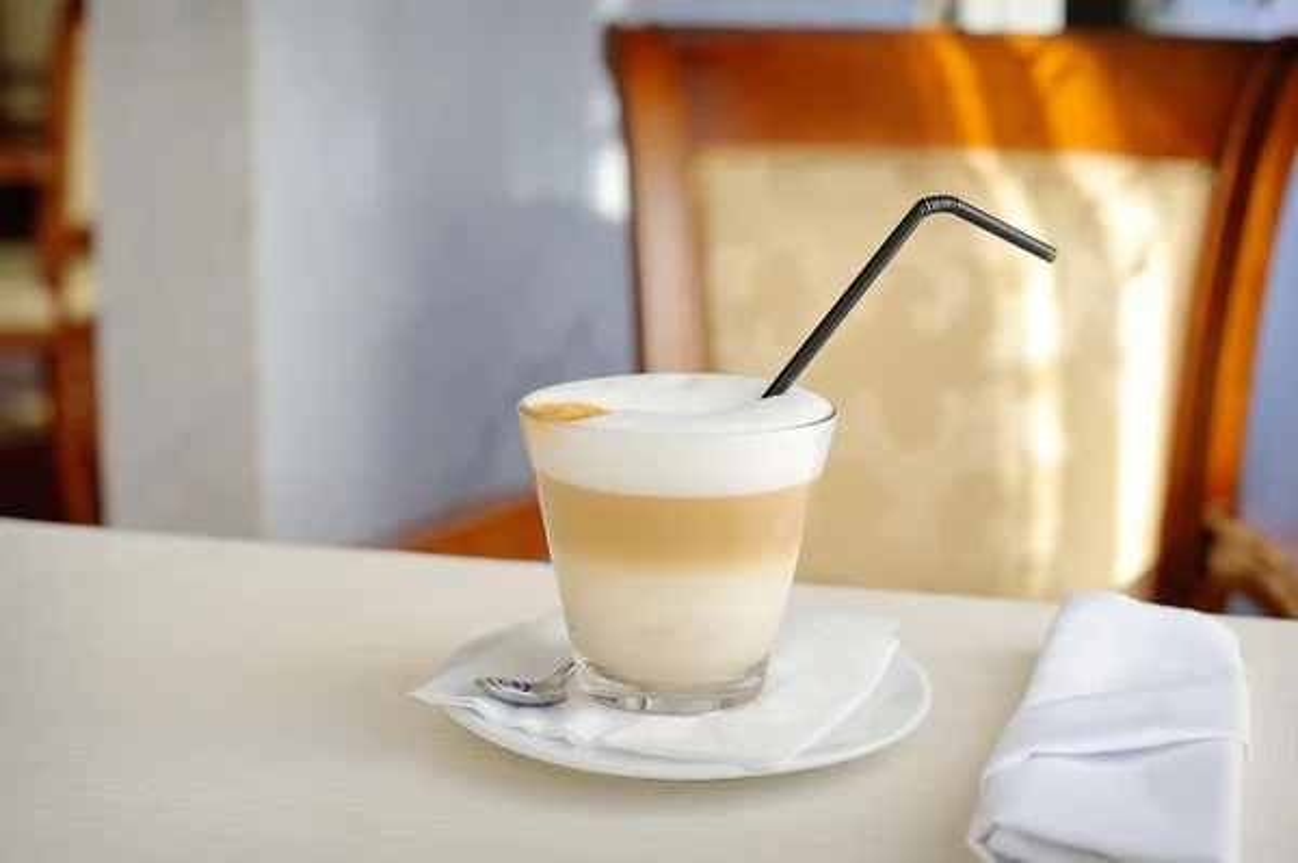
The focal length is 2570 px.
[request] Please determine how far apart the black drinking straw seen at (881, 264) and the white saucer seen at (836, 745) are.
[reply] Approximately 14.6 cm.
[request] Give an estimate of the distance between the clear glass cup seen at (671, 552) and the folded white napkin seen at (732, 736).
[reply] Approximately 5.9 cm.
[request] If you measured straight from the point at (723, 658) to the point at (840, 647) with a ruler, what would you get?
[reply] Approximately 5.5 cm.
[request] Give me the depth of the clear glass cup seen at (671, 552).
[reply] Approximately 74.3 cm.
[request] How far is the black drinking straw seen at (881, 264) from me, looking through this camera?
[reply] Approximately 76.7 cm.
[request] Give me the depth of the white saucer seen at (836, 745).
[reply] Approximately 72.2 cm.
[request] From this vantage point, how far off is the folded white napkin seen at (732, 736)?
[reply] Approximately 71.7 cm.
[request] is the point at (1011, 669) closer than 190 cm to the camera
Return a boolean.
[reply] True
